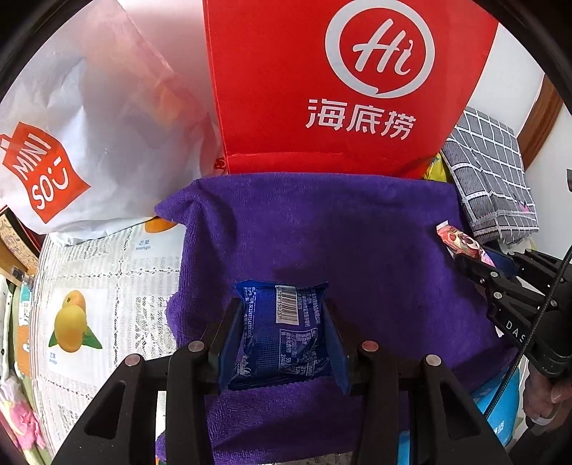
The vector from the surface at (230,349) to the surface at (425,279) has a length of 0.184 m.
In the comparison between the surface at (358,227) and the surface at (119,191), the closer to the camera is the surface at (119,191).
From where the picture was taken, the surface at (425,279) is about 0.174 m away.
